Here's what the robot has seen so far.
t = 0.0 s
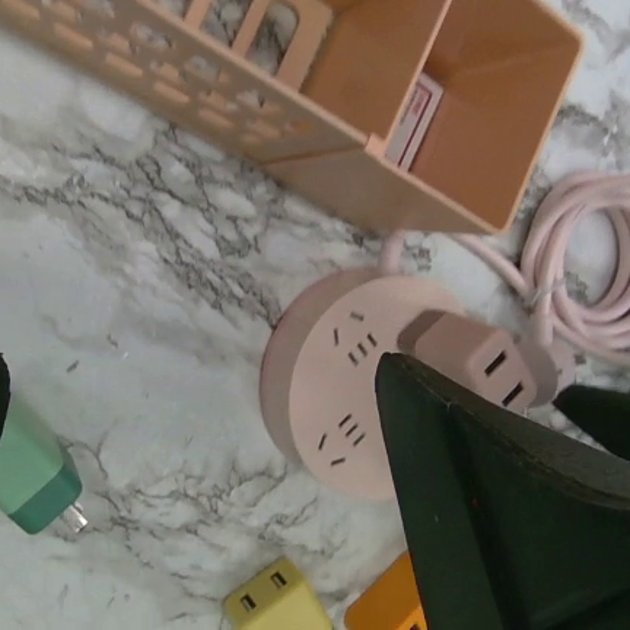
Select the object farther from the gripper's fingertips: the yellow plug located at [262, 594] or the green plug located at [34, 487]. The yellow plug
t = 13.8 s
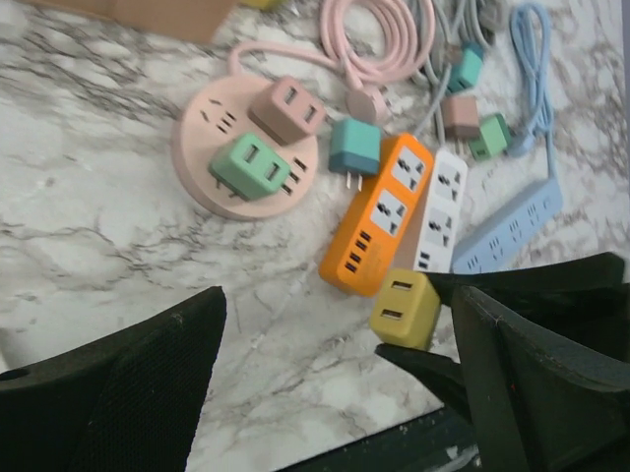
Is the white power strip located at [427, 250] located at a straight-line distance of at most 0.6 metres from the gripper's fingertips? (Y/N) Y
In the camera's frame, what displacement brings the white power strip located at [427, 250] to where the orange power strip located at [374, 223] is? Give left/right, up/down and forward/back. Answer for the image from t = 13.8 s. Left by 0.053 metres, up by 0.025 metres and back by 0.038 metres
